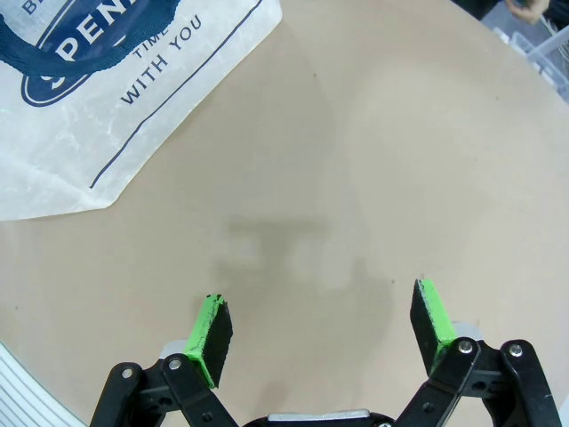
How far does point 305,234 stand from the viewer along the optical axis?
0.256m

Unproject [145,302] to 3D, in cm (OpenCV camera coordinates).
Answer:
(-11.5, 6.7, 23.5)

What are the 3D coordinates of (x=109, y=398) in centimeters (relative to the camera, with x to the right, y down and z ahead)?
(-5.4, 5.3, 7.6)

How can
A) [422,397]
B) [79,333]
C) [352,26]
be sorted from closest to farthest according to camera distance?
[422,397]
[79,333]
[352,26]

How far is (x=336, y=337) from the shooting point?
24.8 centimetres

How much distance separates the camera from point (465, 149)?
0.937 ft

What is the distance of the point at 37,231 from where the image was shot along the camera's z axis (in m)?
0.230

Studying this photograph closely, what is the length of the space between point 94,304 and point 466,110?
1.312ft

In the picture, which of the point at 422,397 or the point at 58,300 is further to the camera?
the point at 58,300

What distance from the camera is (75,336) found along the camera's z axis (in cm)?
22.3

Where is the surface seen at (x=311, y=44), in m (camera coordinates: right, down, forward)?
(0.022, -0.167, 0.279)

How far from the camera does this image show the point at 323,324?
24.8cm

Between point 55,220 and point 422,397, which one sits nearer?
point 422,397

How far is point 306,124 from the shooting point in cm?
26.7

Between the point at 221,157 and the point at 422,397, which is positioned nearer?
the point at 422,397

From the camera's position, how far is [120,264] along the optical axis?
0.237 m

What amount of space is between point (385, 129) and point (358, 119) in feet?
0.086

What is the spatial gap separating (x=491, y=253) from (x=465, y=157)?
9.9 centimetres

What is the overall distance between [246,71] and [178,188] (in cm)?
12.1

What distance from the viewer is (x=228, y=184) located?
25.5 cm

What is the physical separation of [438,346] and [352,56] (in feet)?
0.904

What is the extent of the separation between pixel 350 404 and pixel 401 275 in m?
0.120

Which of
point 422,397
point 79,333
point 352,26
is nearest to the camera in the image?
point 422,397
